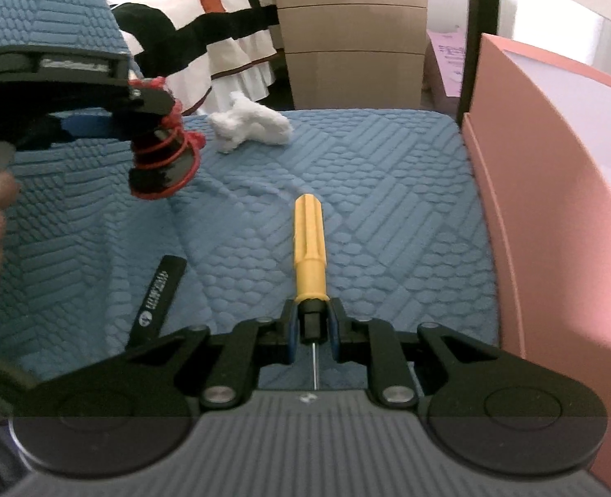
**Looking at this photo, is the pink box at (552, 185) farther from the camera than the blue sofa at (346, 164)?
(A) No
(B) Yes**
A

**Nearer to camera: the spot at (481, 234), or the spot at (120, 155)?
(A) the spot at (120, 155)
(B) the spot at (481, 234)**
B

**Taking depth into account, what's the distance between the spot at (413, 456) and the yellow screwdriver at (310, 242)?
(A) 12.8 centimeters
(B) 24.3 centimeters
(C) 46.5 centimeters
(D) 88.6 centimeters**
A

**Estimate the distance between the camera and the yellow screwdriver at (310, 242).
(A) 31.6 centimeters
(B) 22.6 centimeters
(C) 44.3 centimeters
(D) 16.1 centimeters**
D

